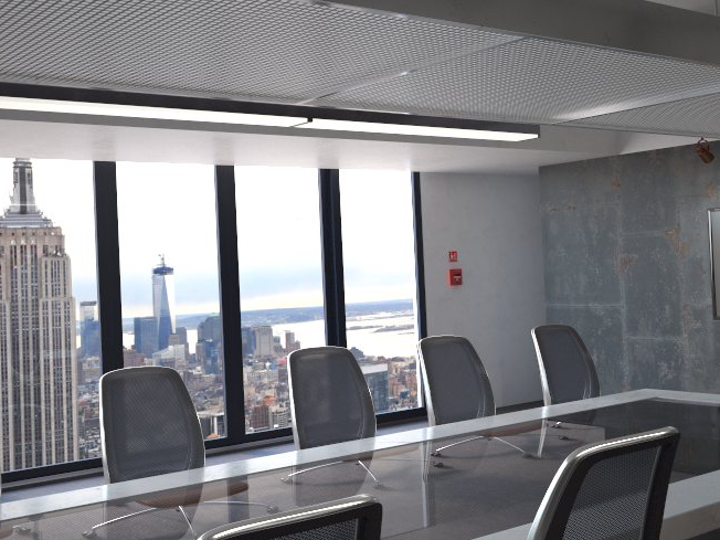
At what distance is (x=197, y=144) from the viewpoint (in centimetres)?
712

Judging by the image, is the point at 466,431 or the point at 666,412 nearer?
the point at 466,431

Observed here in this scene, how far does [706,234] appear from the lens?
8.53 m

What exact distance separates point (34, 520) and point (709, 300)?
21.7 ft

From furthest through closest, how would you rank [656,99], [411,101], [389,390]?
[389,390] → [656,99] → [411,101]

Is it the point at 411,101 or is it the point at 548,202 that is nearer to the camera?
the point at 411,101

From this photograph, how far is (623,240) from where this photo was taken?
9210 mm

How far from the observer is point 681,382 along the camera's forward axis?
28.8ft

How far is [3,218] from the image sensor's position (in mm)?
7599

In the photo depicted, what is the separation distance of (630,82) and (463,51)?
1124mm

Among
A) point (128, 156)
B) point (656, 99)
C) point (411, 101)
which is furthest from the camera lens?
point (128, 156)

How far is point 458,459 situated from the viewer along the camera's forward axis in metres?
4.17

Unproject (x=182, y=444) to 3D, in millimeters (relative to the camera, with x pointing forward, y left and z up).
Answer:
(4468, 807, -794)

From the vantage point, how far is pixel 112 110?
505cm

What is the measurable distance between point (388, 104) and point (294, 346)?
5.08 metres

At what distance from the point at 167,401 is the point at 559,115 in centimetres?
242

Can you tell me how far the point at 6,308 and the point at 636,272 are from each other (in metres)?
5.53

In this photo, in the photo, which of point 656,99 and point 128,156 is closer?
point 656,99

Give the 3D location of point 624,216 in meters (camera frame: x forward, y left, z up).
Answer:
(9.19, -2.47, 0.50)

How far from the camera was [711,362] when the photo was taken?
8.54 m

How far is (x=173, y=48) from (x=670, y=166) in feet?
21.6

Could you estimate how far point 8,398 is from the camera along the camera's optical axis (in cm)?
759

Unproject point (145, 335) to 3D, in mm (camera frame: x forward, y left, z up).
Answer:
(8307, 1824, -552)
